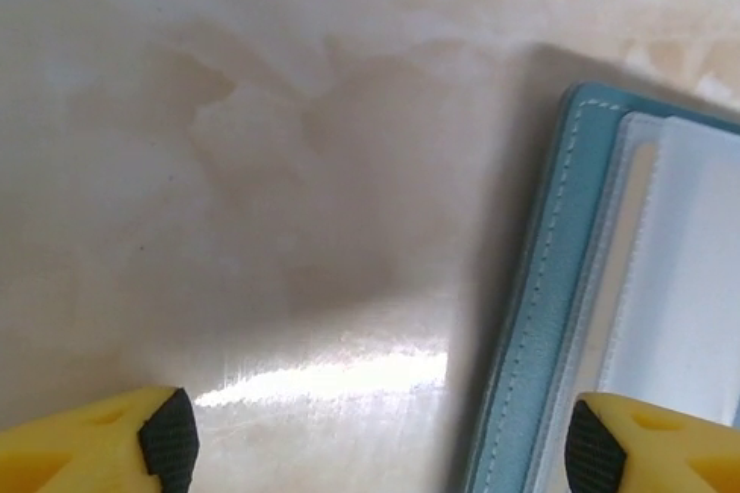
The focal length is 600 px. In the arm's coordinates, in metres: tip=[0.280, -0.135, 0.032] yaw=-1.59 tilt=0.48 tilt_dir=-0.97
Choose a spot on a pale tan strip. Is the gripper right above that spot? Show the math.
Pale tan strip: pixel (627, 235)
Spot straight below the gripper: (338, 366)
Offset right in the picture ≈ 0.062 m
Offset up in the picture ≈ 0.021 m
Picture right, in the arm's axes = (cos(yaw), sin(yaw)) = (cos(-1.59), sin(-1.59)) = (-0.019, -1.000)
Picture up, in the arm's axes = (-sin(yaw), cos(yaw)) = (1.000, -0.019)
Move = offset right * picture right + offset up * picture up = 0.062 * (-0.019, -1.000) + 0.021 * (1.000, -0.019) = (0.020, -0.062) m
Target = tip + move = (0.280, -0.135) + (0.020, -0.062) = (0.300, -0.197) m
Distance to move = sqrt(0.020^2 + (-0.062)^2) = 0.065 m
Lined up (within 0.02 m)? 0.065 >= 0.02, so no
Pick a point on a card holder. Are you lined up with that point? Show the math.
Card holder: pixel (690, 332)
Spot straight below the gripper: (338, 366)
Offset right in the picture ≈ 0.083 m
Offset up in the picture ≈ -0.004 m
Picture right, in the arm's axes = (cos(yaw), sin(yaw)) = (cos(-1.59), sin(-1.59)) = (-0.019, -1.000)
Picture up, in the arm's axes = (-sin(yaw), cos(yaw)) = (1.000, -0.019)
Move = offset right * picture right + offset up * picture up = 0.083 * (-0.019, -1.000) + (-0.004) * (1.000, -0.019) = (-0.006, -0.083) m
Target = tip + move = (0.280, -0.135) + (-0.006, -0.083) = (0.274, -0.218) m
Distance to move = sqrt((-0.006)^2 + (-0.083)^2) = 0.083 m
Lined up (within 0.02 m)? 0.083 >= 0.02, so no
